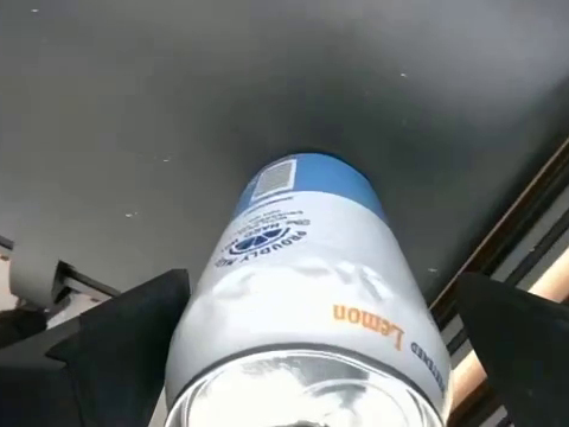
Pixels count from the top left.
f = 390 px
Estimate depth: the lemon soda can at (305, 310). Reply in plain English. Maybe 0.074m.
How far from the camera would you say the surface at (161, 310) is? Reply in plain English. Depth: 0.088m.
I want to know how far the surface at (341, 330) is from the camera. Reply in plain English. Somewhere near 0.072m.
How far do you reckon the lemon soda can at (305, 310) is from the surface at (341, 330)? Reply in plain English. Straight line: 0.008m.
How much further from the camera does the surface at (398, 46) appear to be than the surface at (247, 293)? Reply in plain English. Close to 0.081m.
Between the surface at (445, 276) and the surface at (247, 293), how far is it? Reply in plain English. approx 0.155m
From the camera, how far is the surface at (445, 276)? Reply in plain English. That's 0.203m.
